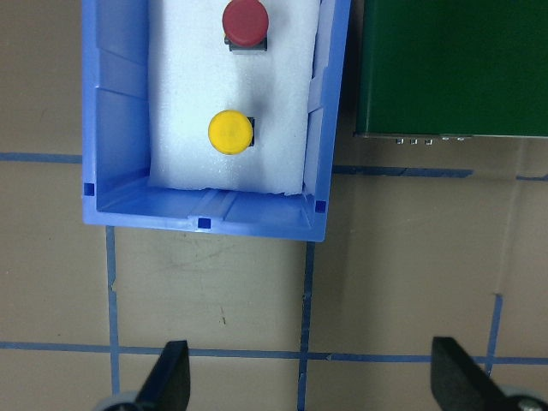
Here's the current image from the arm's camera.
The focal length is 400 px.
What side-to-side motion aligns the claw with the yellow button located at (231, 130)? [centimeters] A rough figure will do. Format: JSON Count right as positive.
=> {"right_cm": -5}
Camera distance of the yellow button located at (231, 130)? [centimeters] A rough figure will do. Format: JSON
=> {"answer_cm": 34}
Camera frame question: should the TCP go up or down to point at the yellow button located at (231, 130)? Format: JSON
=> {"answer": "up"}
